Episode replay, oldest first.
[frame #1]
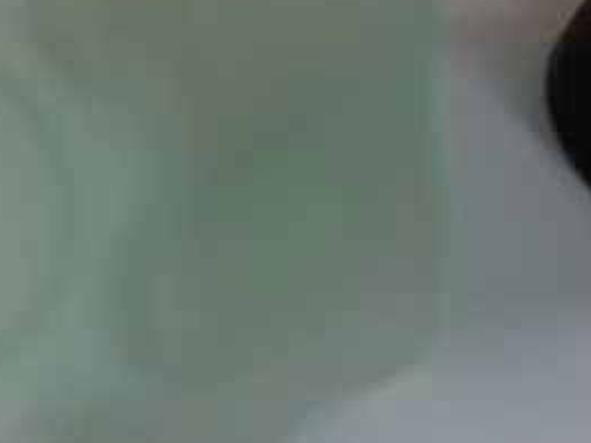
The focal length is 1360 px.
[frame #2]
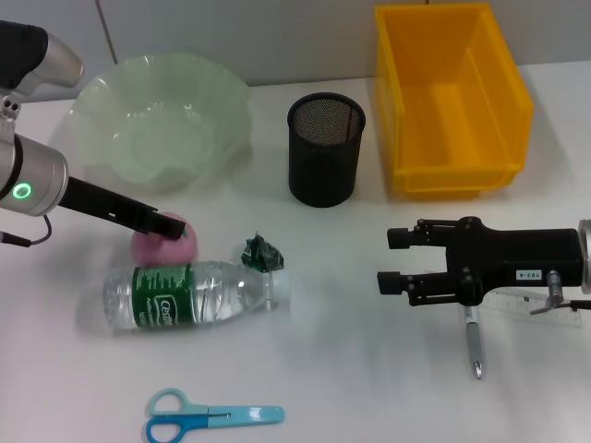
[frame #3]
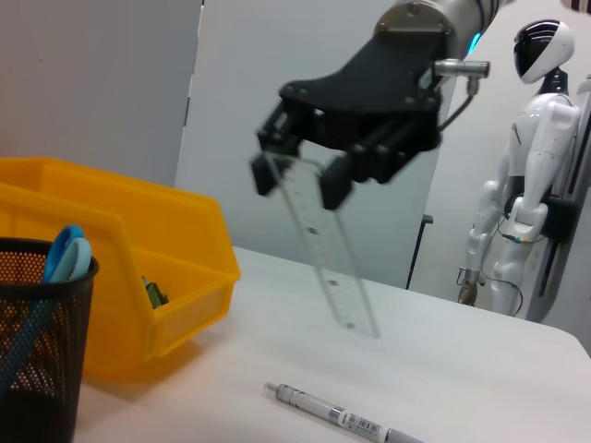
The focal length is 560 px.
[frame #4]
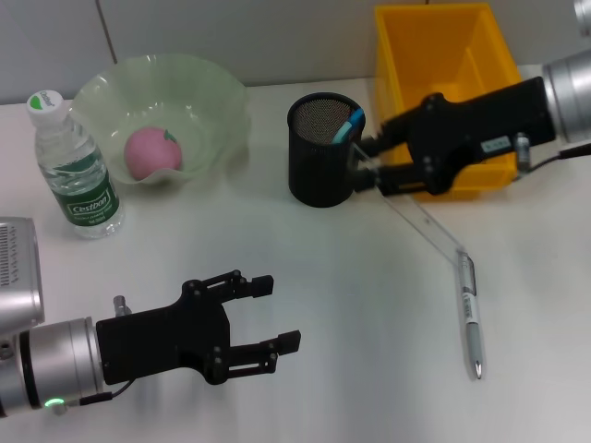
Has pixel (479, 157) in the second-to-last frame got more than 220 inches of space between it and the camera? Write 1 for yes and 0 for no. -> 0
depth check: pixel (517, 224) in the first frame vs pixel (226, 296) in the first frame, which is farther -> pixel (517, 224) in the first frame
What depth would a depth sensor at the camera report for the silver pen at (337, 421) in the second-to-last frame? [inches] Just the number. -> 15.3
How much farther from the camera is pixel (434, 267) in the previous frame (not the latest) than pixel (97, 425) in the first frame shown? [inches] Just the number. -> 95.0
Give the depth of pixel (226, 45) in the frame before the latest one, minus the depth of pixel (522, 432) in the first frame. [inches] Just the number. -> 22.2
